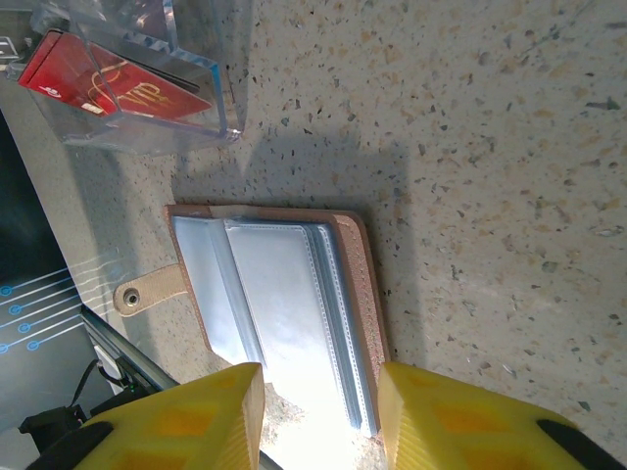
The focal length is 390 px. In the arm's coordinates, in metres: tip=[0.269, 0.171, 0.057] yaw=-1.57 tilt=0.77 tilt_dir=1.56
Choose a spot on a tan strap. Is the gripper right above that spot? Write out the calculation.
Tan strap: at (158, 286)
Where the gripper would land: (425, 296)
Gap right in the picture ≈ -0.178 m
Gap up in the picture ≈ -0.066 m (measured in the arm's xy plane; from this camera angle, the point appears above the landing spot)
Picture right, in the arm's axes = (cos(yaw), sin(yaw)) = (cos(-1.57), sin(-1.57)) = (0.001, -1.000)
Picture up, in the arm's axes = (-sin(yaw), cos(yaw)) = (1.000, 0.001)
Move = gap right · picture right + gap up · picture up = -0.178 · (0.001, -1.000) + (-0.066) · (1.000, 0.001) = (-0.066, 0.178) m
Target = tip + move = (0.269, 0.171) + (-0.066, 0.178) = (0.203, 0.349) m
Length of the move = √((-0.066)² + 0.178²) = 0.190 m
Lined up (within 0.02 m)? 0.190 ≥ 0.02, so no
